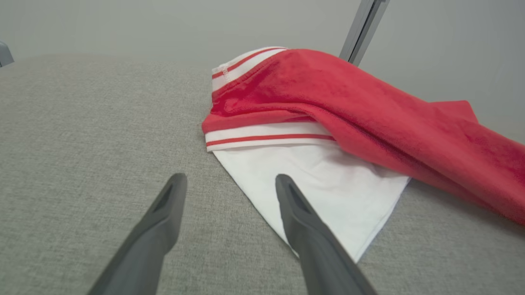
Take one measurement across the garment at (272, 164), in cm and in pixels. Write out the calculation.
True size ≈ 14.6 cm
Opposite edges: (214, 130), (379, 229)
Size in the image = √((379 − 214)² + (229 − 130)²) = 192 px
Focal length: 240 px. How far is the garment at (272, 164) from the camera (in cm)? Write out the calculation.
Distance = focal length × true size ÷ size in the image = 240 × 14.6 ÷ 192 = 18.2 cm
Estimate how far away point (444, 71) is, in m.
0.637
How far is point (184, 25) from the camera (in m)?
0.602
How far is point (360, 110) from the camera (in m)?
0.183
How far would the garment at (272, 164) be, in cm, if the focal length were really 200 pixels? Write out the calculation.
Distance = focal length × true size ÷ size in the image = 200 × 14.6 ÷ 192 = 15.2 cm
